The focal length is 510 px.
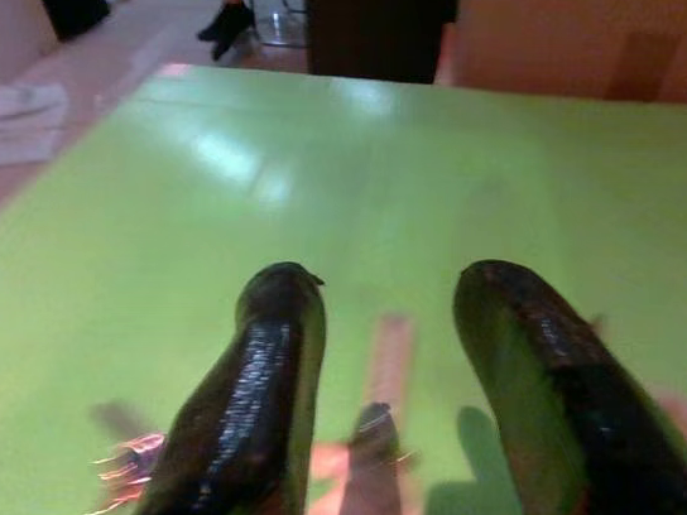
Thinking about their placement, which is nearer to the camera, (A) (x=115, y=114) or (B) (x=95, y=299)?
(B) (x=95, y=299)

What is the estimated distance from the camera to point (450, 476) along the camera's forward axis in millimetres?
185

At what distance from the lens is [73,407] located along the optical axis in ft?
0.702

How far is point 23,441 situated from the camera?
0.204 metres

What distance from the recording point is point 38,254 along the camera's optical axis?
287mm

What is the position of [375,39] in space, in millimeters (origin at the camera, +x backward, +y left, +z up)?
(-845, -54, 363)

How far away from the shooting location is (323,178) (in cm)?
32.8

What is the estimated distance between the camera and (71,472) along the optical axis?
0.633 feet

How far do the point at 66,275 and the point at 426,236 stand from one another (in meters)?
0.193

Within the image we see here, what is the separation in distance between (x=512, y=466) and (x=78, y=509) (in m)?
0.167

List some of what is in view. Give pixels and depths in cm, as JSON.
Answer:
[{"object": "green worktop", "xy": [373, 181], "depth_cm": 32.4}, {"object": "keys", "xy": [373, 438], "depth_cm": 19.7}]

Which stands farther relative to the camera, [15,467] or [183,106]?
[183,106]

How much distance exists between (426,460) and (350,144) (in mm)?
230

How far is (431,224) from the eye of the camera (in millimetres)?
292

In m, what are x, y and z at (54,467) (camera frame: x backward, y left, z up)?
(-0.195, 0.107, -0.078)

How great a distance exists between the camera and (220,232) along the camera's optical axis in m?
0.294

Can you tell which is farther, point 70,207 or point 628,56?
point 628,56

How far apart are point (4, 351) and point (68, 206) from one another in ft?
0.363
